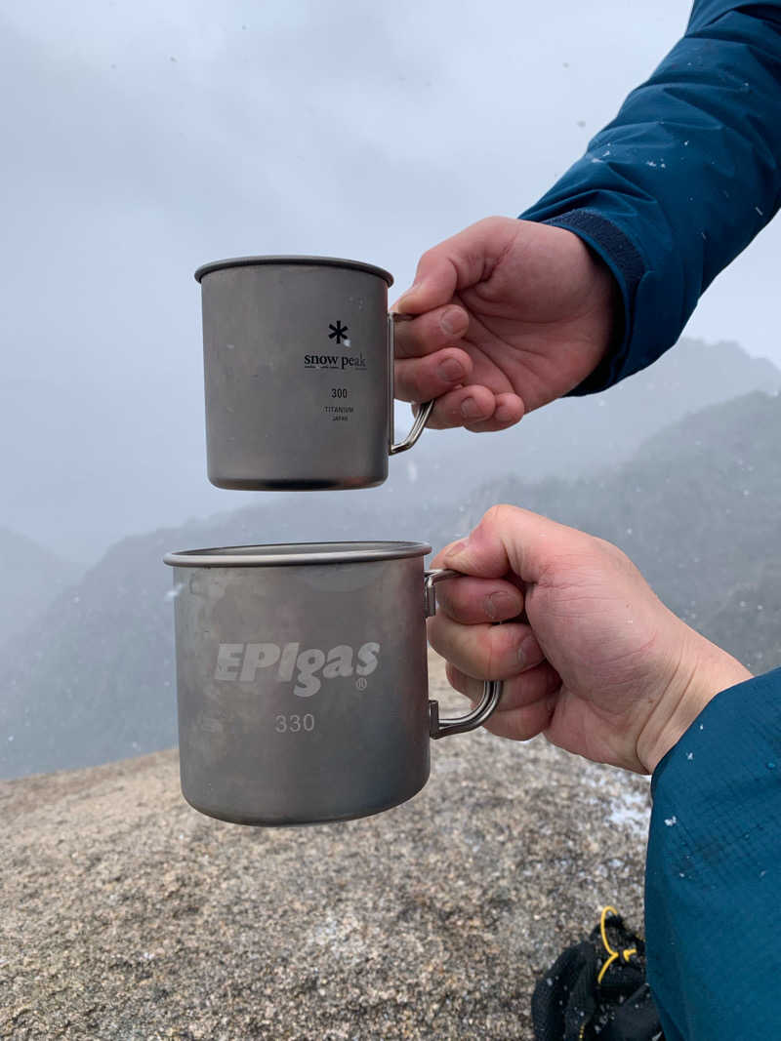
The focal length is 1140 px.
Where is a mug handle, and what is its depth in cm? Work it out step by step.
Position in the image: (487, 686)
Opposite edges: (435, 568), (467, 730)
Size in the image = sqrt((467 - 435)^2 + (730 - 568)^2) = 165 px
Actual size: about 5.3 cm
Depth = focal length * actual size / size in the image = 1140 * 5.3 / 165 = 36.6 cm
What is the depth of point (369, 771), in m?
0.321
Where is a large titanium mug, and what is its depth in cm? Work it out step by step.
Position in the image: (306, 680)
Opposite edges: (280, 823), (330, 542)
Size in the image = sqrt((330 - 280)^2 + (823 - 542)^2) = 285 px
Actual size: about 7.9 cm
Depth = focal length * actual size / size in the image = 1140 * 7.9 / 285 = 31.6 cm
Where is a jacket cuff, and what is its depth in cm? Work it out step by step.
Position in the image: (624, 278)
Opposite edges: (598, 214), (615, 382)
Size in the image = sqrt((615 - 598)^2 + (382 - 214)^2) = 169 px
Actual size: about 6.7 cm
Depth = focal length * actual size / size in the image = 1140 * 6.7 / 169 = 45.2 cm
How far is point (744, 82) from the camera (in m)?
0.475
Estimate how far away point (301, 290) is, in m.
0.333
